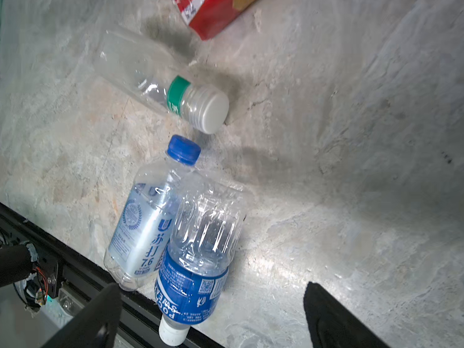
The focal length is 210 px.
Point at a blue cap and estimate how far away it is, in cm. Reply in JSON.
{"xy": [183, 151], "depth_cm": 19.9}
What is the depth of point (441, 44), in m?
0.145
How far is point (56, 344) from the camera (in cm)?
6.4
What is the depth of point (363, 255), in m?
0.167
